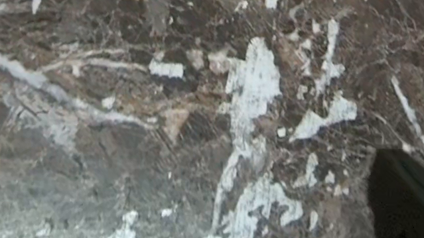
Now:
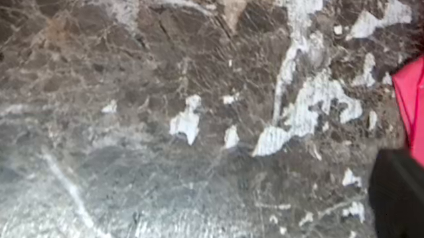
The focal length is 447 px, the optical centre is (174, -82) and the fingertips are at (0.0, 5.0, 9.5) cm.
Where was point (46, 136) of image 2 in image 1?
out of view
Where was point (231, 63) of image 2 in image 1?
[170, 176]
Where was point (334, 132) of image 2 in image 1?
[274, 235]
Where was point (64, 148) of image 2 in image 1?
out of view
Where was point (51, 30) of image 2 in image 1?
out of view
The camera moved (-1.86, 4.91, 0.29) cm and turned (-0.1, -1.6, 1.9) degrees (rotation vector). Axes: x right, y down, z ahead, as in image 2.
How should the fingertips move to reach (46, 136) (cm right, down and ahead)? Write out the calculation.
In image 1: out of view, so can't triangulate
Depth ≈ 17.1 cm
Right of the camera ≈ -4.9 cm
Down from the camera ≈ 7.9 cm
From the fingertips = (right, down, depth) − fingertips = (-4.9, 7.9, 17.1) − (0.0, 5.0, 9.5) = (-4.9, 2.9, 7.6) cm
Between the fingers? no
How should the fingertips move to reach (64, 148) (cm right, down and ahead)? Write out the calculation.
In image 1: out of view, so can't triangulate
Depth ≈ 17.3 cm
Right of the camera ≈ -4.3 cm
Down from the camera ≈ 8.4 cm
From the fingertips = (right, down, depth) − fingertips = (-4.3, 8.4, 17.3) − (0.0, 5.0, 9.5) = (-4.3, 3.4, 7.8) cm
Between the fingers? no
